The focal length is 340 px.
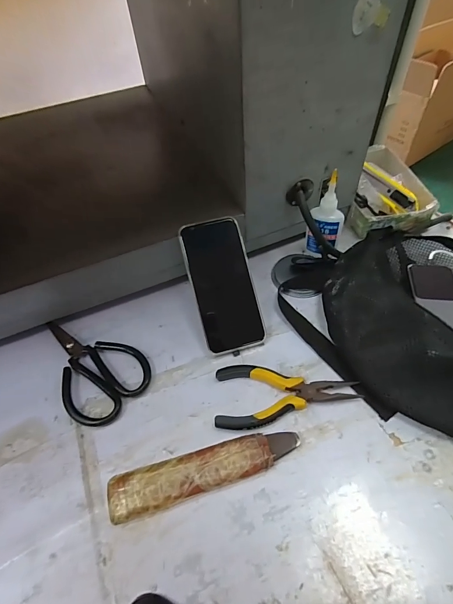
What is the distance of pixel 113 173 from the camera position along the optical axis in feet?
1.882

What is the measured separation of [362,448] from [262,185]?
31.7 centimetres

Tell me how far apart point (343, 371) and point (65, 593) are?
13.22 inches

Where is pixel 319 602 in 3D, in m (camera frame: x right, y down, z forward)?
(0.076, 0.245, 0.275)

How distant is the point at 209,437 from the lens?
35.9cm

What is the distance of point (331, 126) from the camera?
0.403m

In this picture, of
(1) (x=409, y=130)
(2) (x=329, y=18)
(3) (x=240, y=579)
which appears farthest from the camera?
(1) (x=409, y=130)

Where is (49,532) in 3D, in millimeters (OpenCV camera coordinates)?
(-167, 217, 319)

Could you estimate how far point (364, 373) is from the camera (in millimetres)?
372

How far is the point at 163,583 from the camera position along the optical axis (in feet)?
0.948

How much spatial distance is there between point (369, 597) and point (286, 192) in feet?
1.387

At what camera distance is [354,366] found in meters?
0.379

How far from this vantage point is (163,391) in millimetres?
396

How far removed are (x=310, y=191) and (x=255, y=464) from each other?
0.345 metres

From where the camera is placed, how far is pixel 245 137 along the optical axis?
0.366 metres

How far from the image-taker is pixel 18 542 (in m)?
0.314

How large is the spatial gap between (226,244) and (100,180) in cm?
28.4

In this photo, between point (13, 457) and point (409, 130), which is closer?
point (13, 457)

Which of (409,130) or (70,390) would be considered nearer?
(70,390)

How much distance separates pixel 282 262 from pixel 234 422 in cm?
25.5

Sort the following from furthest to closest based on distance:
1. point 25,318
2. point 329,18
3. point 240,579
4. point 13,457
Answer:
point 25,318
point 13,457
point 329,18
point 240,579

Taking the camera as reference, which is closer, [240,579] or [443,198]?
[240,579]

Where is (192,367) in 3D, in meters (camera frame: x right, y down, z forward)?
(-0.042, 0.080, 0.414)
